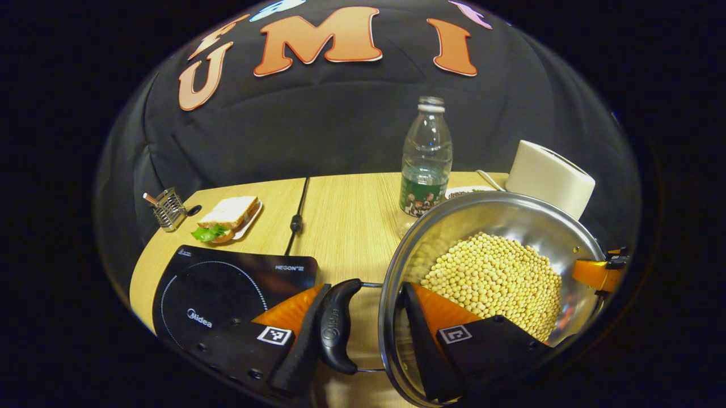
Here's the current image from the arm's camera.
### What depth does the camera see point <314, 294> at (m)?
0.114

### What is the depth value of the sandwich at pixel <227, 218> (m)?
0.273

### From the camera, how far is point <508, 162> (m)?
0.469

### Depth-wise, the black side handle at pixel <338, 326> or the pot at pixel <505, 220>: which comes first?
black side handle

